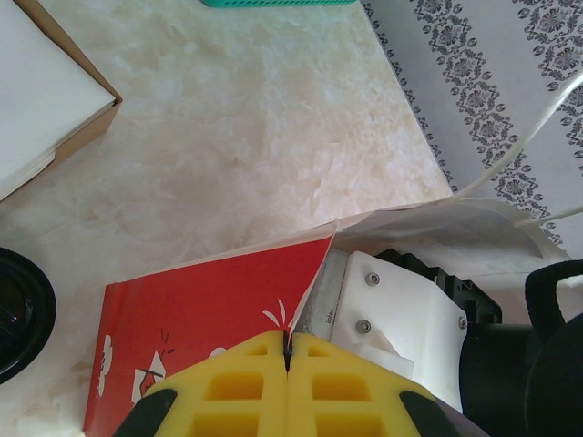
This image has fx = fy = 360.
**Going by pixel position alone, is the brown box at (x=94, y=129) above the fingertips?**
yes

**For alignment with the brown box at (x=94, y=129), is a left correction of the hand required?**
yes

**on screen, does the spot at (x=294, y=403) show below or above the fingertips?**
below

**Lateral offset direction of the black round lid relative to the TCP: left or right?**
left

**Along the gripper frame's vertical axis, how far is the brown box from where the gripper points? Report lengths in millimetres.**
14 mm up

